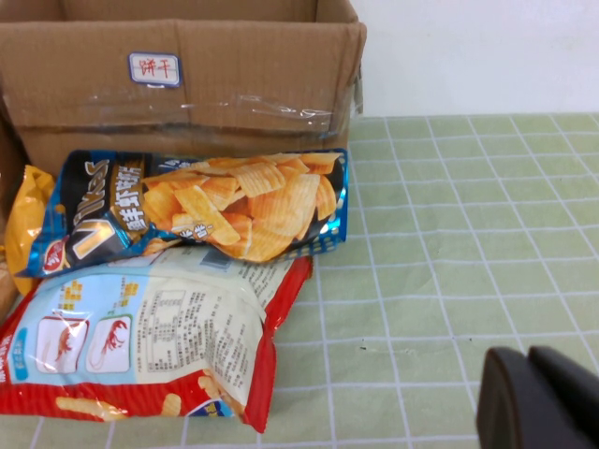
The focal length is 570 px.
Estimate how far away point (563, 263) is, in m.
0.51
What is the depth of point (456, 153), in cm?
64.0
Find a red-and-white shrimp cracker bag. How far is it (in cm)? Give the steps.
Position in the image: (165, 332)
Edge pixels: (147, 415), (158, 254)
Size in the image = sqrt((158 - 147)^2 + (415 - 254)^2) = 161 px
Actual size ≈ 11.1 cm
Distance = focal length * actual size / size in the image = 570 * 11.1 / 161 = 39.3 cm
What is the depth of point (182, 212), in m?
0.40
